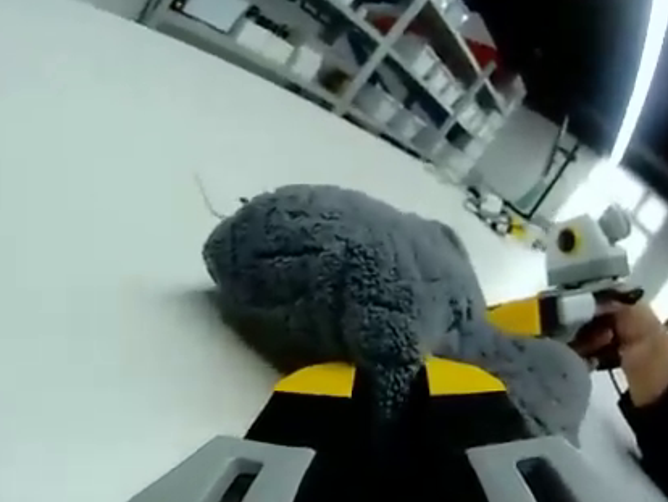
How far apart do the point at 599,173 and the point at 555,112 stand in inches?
52.49

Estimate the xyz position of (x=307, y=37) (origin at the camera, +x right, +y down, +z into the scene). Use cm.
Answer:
(-27.5, -173.6, 243.9)

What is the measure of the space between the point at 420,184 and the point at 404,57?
227.6cm

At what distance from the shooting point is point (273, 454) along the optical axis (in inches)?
2.74

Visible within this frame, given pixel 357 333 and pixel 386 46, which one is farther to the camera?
pixel 386 46

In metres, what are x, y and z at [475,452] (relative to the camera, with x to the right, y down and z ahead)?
(0.029, 0.047, 0.063)

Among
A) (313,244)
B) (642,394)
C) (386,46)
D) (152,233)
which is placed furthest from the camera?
(386,46)

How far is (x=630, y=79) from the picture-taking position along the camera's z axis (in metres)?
2.30

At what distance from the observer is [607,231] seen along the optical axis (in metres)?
0.23

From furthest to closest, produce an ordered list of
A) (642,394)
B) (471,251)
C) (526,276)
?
(526,276)
(471,251)
(642,394)

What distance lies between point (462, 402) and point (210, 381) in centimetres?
9.0

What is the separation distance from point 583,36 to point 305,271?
13.037ft

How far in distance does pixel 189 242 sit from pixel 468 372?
0.15m

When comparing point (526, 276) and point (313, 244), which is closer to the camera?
point (313, 244)

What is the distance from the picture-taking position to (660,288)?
3692 mm

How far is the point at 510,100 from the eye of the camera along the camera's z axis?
4154 millimetres

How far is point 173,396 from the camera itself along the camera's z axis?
105 mm

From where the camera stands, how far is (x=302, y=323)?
126mm

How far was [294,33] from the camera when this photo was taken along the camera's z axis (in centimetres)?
234.0

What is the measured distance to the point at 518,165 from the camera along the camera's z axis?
5241 millimetres

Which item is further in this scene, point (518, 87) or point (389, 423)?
point (518, 87)

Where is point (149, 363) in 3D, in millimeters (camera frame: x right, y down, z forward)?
(-69, 43, 108)

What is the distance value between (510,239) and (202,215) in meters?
1.17
